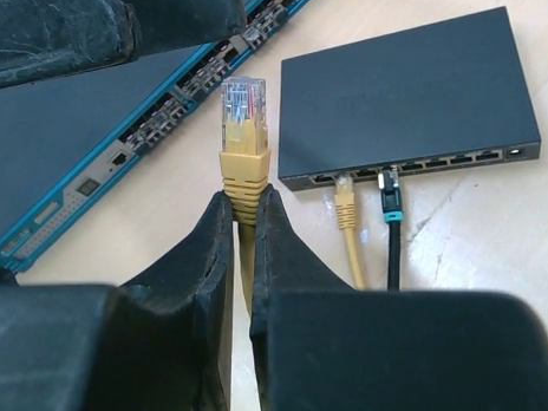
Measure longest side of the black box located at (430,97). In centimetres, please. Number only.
15.6
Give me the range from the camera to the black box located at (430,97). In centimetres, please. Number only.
29.3
